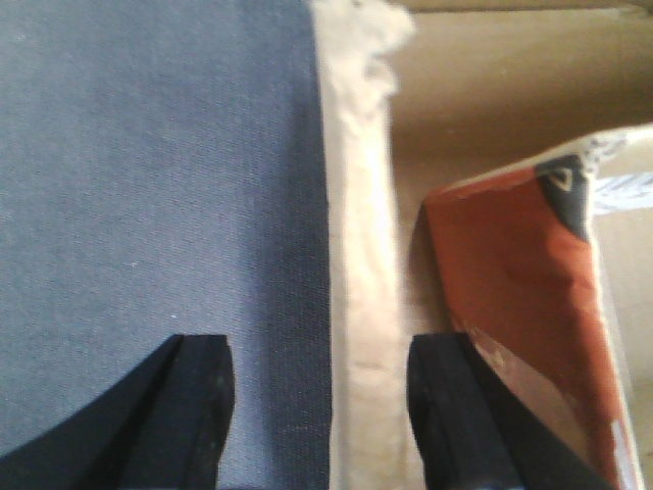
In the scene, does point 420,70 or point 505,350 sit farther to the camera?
point 420,70

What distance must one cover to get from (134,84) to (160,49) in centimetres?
2.4

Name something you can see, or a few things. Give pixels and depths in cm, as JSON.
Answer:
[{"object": "large box", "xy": [358, 204], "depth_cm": 9.4}, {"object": "blue desk", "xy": [152, 152], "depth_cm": 27.5}]

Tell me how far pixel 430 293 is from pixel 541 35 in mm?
152

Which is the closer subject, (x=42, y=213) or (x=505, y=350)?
(x=505, y=350)

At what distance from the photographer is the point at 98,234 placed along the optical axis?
0.28 m

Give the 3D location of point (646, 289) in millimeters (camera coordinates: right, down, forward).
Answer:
(176, 35, 266)

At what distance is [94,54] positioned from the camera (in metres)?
0.28

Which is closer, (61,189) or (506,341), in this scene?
(506,341)

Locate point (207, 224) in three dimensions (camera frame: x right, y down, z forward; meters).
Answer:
(-0.057, 0.000, 0.274)

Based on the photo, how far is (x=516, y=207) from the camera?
0.14 m

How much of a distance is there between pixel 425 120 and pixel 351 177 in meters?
0.20

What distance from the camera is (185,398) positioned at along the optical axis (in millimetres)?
85

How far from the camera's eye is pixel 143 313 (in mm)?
273

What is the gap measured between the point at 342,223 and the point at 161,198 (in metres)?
0.20

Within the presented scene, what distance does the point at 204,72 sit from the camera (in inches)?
10.86

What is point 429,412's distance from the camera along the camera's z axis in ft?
0.28

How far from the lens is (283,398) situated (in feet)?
0.89
